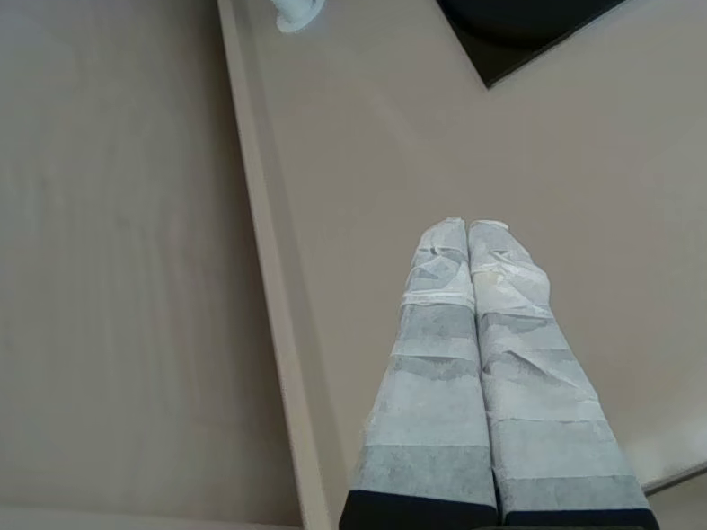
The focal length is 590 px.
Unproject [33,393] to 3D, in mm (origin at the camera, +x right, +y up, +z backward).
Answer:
(-157, -64, -304)

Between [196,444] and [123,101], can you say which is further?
[123,101]

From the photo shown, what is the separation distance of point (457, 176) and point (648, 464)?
8.53 inches

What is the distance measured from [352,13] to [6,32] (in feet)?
0.88

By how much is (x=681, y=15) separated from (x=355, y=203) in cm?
25.0

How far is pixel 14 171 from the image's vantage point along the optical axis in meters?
0.36

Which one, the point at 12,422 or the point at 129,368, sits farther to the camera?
the point at 129,368

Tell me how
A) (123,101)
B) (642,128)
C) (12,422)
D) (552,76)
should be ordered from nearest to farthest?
(12,422) < (642,128) < (552,76) < (123,101)

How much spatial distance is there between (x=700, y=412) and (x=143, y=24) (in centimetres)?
53.9

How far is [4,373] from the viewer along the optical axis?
0.978 feet

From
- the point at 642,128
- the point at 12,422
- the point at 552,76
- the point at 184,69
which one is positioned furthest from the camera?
the point at 184,69

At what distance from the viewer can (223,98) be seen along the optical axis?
0.60 metres

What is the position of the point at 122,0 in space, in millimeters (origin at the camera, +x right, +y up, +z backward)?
(-201, 232, -538)

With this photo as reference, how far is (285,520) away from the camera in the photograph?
396 mm

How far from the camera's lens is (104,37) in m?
0.49

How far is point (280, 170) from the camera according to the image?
50.2cm

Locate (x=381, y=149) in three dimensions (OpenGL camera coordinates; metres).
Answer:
(0.022, 0.088, -0.448)

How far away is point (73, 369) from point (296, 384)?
0.426ft

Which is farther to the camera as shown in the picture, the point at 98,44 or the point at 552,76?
the point at 98,44

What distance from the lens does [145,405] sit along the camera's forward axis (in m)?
0.35

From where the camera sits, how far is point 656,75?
0.34 metres

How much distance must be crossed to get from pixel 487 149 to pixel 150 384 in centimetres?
26.2

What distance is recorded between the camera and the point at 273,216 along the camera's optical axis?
0.46m
